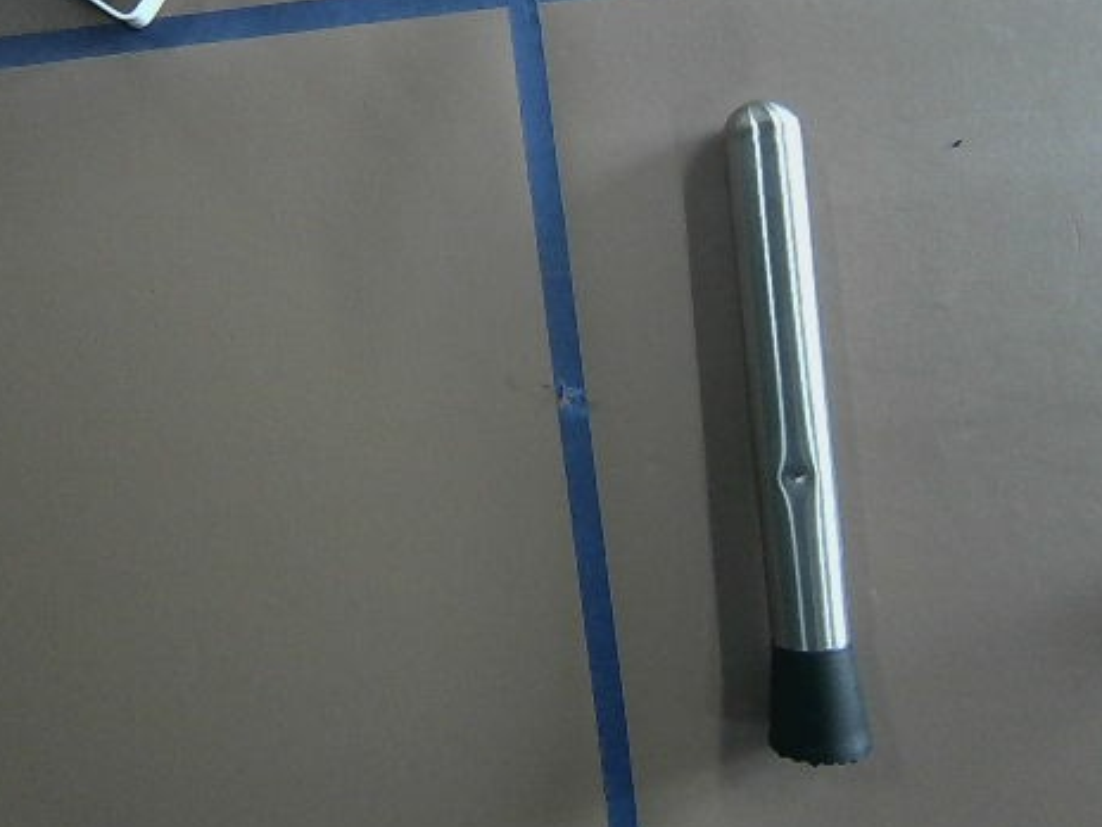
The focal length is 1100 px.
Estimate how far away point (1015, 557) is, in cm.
36.8
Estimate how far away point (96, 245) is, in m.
0.355
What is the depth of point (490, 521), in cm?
36.2
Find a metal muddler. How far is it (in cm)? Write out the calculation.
Pixel: (818, 716)
Edges: (774, 106), (822, 763)
Size in the image = √((822 - 774)² + (763 - 106)²) = 659 px
Actual size ≈ 20.7 cm
Depth = focal length · actual size / size in the image = 1100 · 20.7 / 659 = 34.6 cm
